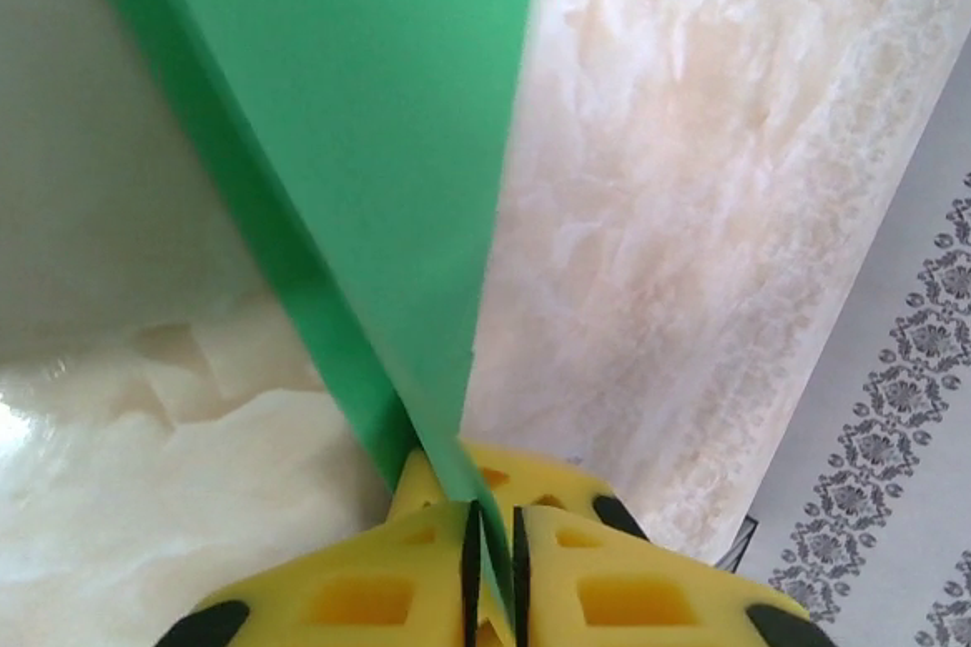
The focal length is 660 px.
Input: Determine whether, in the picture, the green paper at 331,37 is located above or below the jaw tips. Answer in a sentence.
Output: In the picture, the green paper at 331,37 is above the jaw tips.
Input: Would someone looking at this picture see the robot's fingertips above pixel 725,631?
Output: Yes.
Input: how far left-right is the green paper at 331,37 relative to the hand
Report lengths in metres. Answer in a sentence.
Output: The left-right offset of the green paper at 331,37 with respect to the end effector is 0.027m to the left.
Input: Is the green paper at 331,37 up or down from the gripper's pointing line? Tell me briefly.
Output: Move up.
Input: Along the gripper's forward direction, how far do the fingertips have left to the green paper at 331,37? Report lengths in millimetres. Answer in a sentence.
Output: The remaining forward travel before the fingers are even with the green paper at 331,37 is 43mm.
